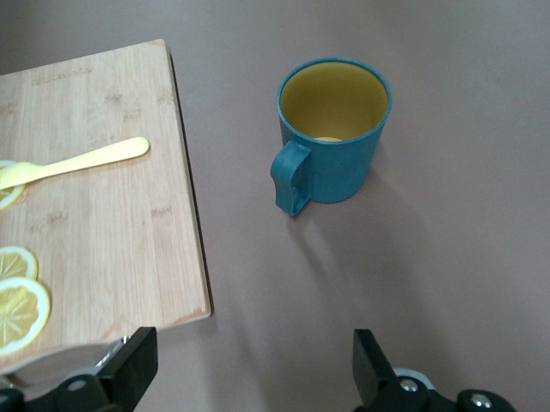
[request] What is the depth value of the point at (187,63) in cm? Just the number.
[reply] 40.9
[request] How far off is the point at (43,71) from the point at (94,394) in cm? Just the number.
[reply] 44.3
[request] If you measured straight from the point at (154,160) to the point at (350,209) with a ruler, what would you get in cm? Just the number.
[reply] 19.6
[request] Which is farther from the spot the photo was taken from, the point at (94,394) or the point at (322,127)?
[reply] point at (322,127)
